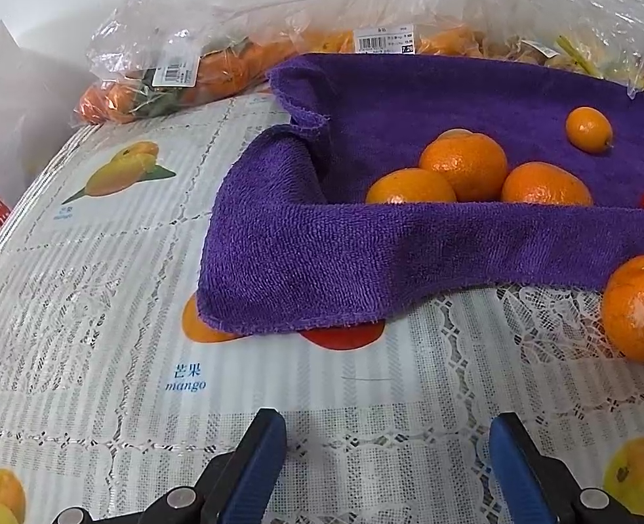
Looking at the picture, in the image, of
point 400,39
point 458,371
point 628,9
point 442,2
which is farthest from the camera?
point 400,39

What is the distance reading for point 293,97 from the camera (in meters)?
0.21

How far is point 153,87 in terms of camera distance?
0.958 feet

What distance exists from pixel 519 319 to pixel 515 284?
0.02 meters

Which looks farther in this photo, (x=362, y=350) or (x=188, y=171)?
(x=188, y=171)

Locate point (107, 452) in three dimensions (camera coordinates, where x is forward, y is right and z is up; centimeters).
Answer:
(11.6, -7.9, -6.2)

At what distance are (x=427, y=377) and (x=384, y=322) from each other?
2.8 cm

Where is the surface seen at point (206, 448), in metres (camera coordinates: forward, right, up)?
(0.116, -0.039, -0.058)

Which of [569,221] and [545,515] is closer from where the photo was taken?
[545,515]

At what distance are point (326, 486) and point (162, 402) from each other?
6.6 cm

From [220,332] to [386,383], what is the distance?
0.07 metres

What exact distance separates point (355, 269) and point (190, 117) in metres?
0.24

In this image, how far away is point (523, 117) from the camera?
0.870 feet

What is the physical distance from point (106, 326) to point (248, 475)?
0.368 feet

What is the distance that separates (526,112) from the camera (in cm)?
27.1

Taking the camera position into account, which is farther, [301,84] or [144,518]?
[301,84]

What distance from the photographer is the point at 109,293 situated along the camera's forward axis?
173 mm

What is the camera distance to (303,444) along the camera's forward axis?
115 millimetres

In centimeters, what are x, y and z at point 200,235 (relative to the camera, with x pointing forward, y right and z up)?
(19.3, -6.0, 1.4)

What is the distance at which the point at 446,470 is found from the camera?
0.10 meters

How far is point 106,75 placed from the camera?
289 mm

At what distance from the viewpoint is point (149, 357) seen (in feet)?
0.47

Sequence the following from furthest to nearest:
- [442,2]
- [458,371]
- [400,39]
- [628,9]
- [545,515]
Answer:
[400,39] > [442,2] > [628,9] > [458,371] > [545,515]
